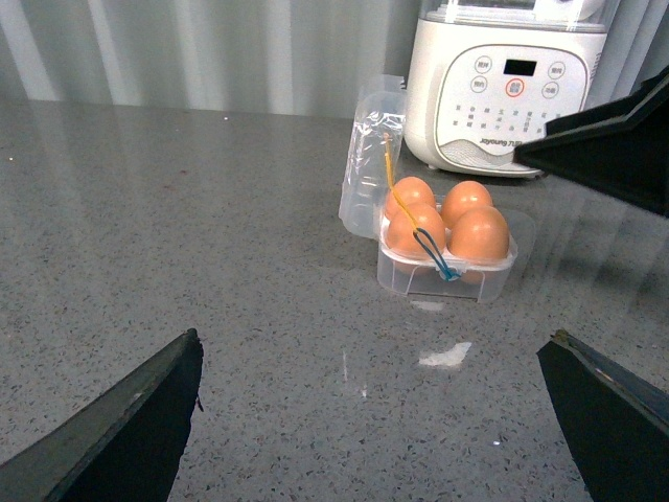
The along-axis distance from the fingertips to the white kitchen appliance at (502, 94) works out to 39.3 cm.
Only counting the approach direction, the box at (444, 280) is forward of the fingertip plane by 17.6 cm.
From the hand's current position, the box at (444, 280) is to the right.
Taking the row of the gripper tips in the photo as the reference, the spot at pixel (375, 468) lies below it.
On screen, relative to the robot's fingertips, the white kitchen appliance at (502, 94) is higher.
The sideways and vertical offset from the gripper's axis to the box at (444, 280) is 7.2 cm to the right and 9.6 cm down.
